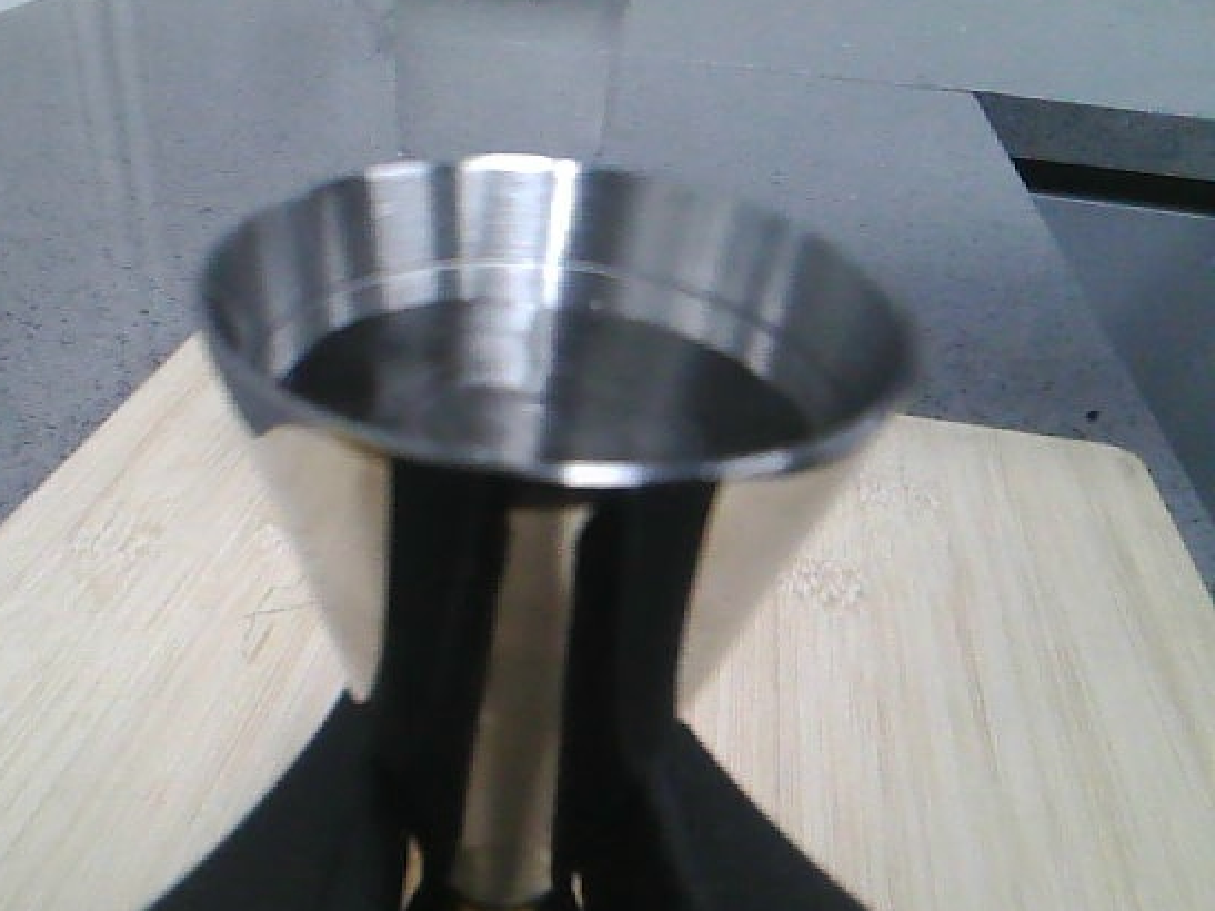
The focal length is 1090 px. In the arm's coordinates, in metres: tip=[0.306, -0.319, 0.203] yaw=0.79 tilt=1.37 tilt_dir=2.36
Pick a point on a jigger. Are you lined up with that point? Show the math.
Jigger: at (556, 401)
Where the gripper would land if it went straight down: (501, 735)
Error right in the picture ≈ 0.004 m
Error up in the picture ≈ 0.002 m
Picture right, in the arm's axes = (cos(yaw), sin(yaw)) = (cos(0.79), sin(0.79)) = (0.704, 0.710)
Picture up, in the arm's axes = (-sin(yaw), cos(yaw)) = (-0.710, 0.704)
Move = error right × picture right + error up × picture up = 0.004 × (0.704, 0.710) + 0.002 × (-0.710, 0.704) = (0.001, 0.004) m
Goal = tip + move = (0.306, -0.319) + (0.001, 0.004) = (0.307, -0.315) m
Distance to move = √(0.001² + 0.004²) = 0.004 m
Lined up (within 0.02 m)? 0.004 < 0.02, so yes
